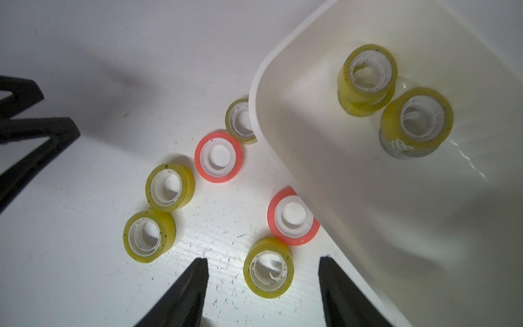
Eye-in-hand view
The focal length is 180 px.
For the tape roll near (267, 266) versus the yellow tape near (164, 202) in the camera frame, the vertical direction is down.
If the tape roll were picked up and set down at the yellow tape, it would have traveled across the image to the left.
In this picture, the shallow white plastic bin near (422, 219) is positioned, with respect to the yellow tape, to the right.
